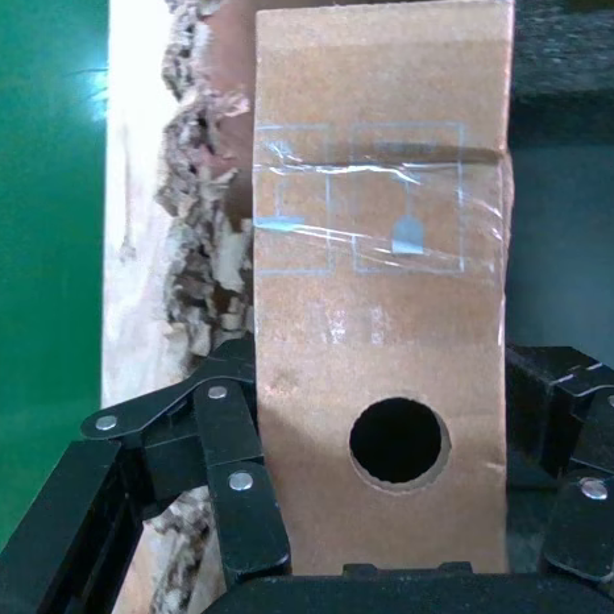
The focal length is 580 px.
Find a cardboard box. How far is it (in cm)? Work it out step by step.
Location: (384, 193)
Endpoints: (255, 284), (503, 286)
Apparent size = sqrt((503 - 255)^2 + (286 - 284)^2) = 248 px
Physical size ≈ 5.3 cm
Depth = focal length * physical size / apparent size = 580 * 5.3 / 248 = 12.4 cm
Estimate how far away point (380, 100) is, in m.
0.120
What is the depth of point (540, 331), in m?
0.317
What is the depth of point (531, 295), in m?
0.316
